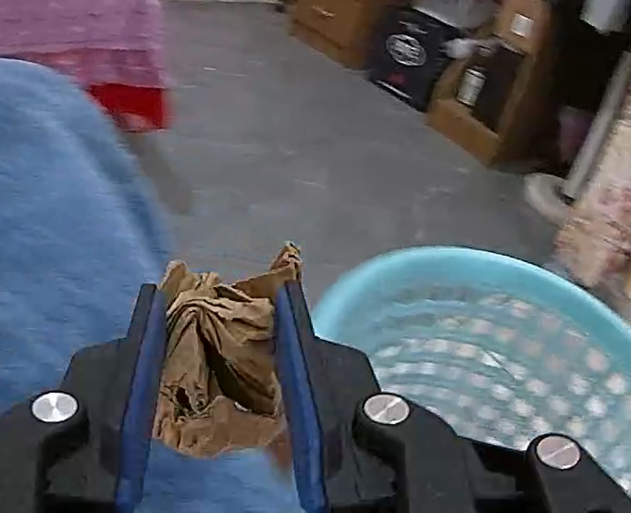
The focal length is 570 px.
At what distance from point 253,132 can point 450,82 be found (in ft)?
2.408

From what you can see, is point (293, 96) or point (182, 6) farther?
point (182, 6)

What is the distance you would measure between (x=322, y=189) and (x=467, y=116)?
67.6 centimetres

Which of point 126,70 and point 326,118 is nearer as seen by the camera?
point 126,70

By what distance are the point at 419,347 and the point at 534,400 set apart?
104 mm

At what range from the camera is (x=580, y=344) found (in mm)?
375

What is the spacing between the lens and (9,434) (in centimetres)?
6.5

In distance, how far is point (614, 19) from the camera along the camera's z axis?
47.39 inches

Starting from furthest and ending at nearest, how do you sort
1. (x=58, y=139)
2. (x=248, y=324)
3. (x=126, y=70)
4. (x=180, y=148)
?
1. (x=180, y=148)
2. (x=126, y=70)
3. (x=58, y=139)
4. (x=248, y=324)

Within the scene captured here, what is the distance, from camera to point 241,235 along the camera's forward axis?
1163 millimetres

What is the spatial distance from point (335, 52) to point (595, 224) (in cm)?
132.1

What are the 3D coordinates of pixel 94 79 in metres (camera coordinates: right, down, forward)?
(-0.414, -0.331, 0.986)

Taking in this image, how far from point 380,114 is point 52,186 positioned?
1638mm

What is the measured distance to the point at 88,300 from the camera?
0.259 metres

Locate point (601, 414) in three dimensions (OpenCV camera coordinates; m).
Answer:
(0.205, 0.117, 0.360)

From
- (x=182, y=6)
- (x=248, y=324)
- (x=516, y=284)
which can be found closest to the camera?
(x=248, y=324)

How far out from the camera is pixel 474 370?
42.6 centimetres

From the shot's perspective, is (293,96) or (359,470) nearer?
(359,470)

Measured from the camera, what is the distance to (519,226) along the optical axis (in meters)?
1.490

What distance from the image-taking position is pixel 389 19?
1949mm

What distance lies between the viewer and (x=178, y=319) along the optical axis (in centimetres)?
12.3

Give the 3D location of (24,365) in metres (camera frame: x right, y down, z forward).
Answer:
(-0.122, 0.051, 0.222)

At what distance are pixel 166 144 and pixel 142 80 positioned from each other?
323 millimetres
